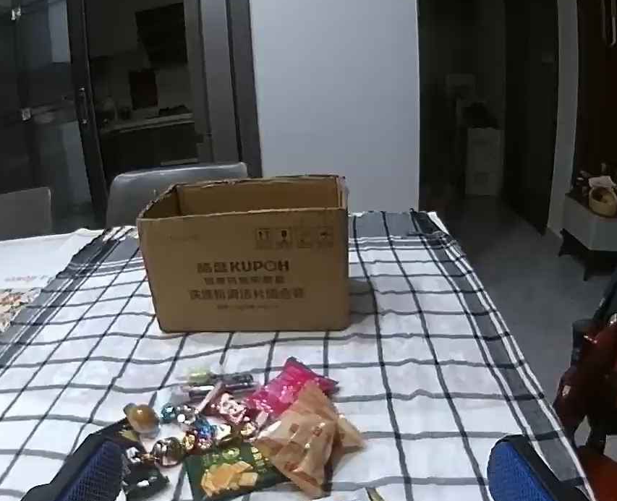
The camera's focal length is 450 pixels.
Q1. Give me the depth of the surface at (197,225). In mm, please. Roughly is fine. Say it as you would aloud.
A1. Four hundred sixty-four millimetres

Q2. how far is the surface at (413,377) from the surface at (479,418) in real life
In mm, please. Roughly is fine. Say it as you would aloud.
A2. Eighty-five millimetres

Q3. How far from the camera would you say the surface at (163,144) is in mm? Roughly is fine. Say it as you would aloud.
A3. Three thousand five hundred sixty-nine millimetres

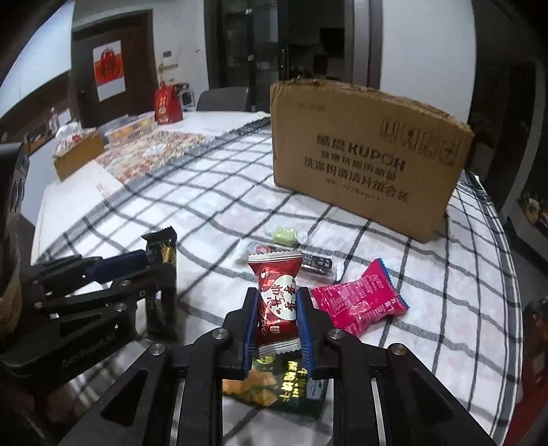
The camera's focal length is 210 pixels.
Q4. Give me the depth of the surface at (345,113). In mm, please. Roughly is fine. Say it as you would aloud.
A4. One hundred eighty-one millimetres

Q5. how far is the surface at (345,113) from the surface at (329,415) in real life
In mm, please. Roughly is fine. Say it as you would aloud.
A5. Two hundred sixty-four millimetres

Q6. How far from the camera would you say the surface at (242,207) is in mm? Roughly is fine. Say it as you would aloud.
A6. Two hundred seventy-six millimetres

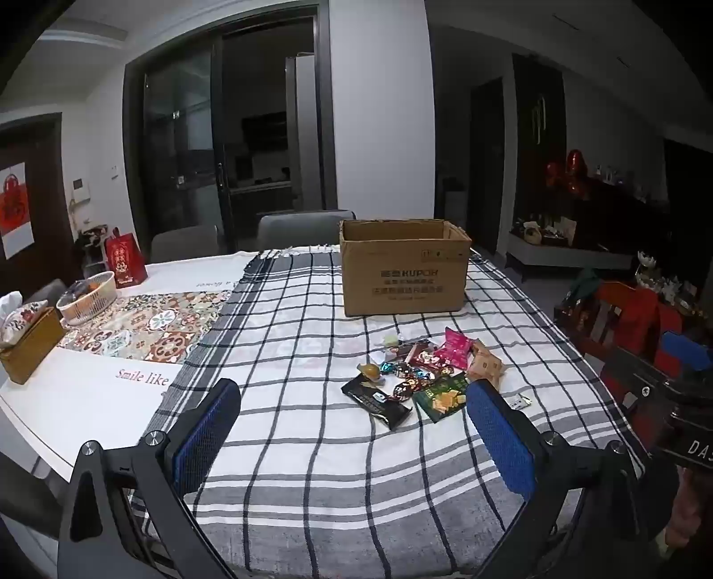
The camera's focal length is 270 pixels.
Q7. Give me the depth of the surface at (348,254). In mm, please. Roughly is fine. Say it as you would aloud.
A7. Four hundred fifty-two millimetres

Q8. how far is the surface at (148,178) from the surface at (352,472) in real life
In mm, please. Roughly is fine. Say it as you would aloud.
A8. Two thousand two hundred fifty-two millimetres

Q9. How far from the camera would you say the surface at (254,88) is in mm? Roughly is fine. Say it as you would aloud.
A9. Two thousand five hundred ninety-one millimetres

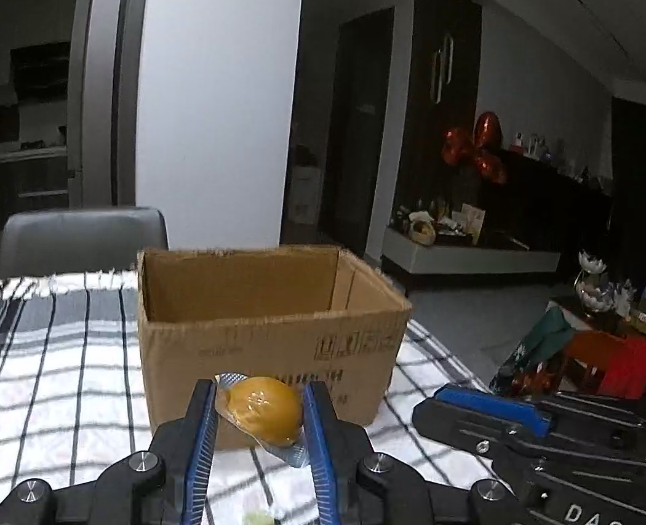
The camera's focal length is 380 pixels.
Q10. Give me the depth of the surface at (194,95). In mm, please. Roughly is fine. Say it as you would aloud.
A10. One thousand two hundred thirty-five millimetres

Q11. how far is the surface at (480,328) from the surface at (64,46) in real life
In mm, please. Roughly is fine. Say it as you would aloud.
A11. Three thousand nine hundred sixty-one millimetres

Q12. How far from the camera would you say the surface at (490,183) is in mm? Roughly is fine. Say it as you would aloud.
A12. Two thousand seven hundred ninety millimetres

